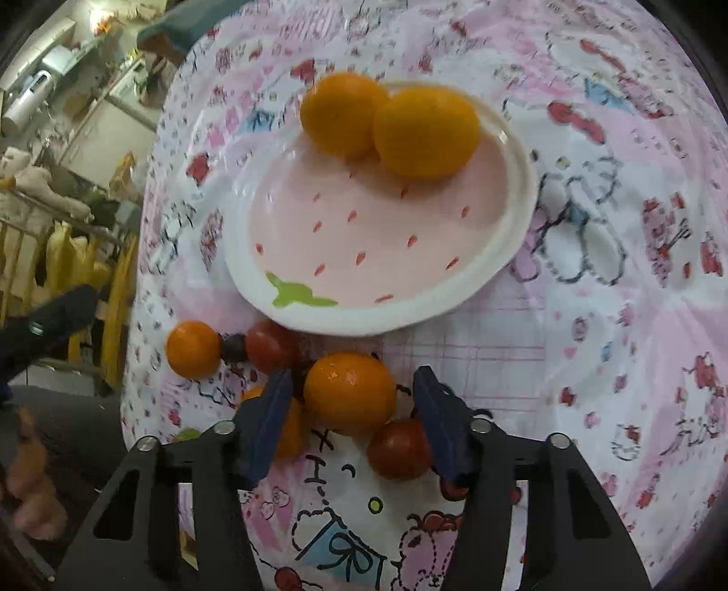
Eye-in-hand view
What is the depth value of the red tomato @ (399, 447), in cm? The red tomato @ (399, 447) is at a depth of 10.9 cm.
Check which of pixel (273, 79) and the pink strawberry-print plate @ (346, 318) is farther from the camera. Between pixel (273, 79) and the pink strawberry-print plate @ (346, 318), the more distant from the lens is pixel (273, 79).
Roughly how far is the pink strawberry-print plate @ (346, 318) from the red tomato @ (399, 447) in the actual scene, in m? From the pink strawberry-print plate @ (346, 318) to the red tomato @ (399, 447) it is 0.064 m.
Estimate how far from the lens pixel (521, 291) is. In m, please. Seen from the camera, pixel (521, 291) lies at a depth of 0.115 m.
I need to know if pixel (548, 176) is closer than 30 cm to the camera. yes
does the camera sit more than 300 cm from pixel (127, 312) no
